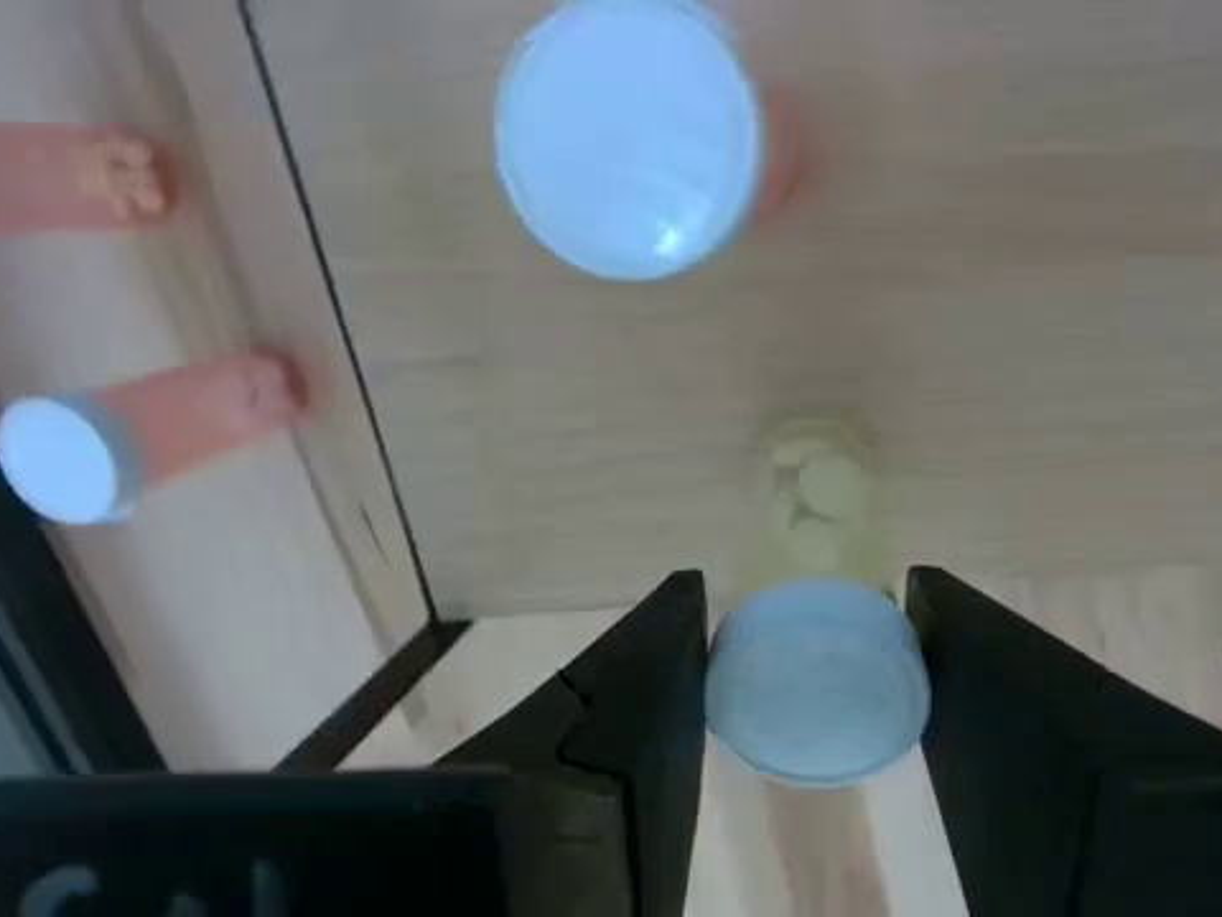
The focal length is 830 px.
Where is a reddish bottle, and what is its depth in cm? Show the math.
Pixel: (635, 138)
Edge pixels: (516, 216), (738, 57)
Apparent size = √((738 − 516)² + (216 − 57)²) = 273 px
Real size ≈ 2.5 cm
Distance = focal length × real size / apparent size = 830 × 2.5 / 273 = 7.6 cm
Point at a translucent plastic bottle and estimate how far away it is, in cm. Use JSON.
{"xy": [813, 668], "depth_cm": 8.7}
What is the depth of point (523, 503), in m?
0.16
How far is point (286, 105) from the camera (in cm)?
14.0
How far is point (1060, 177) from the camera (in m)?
0.12
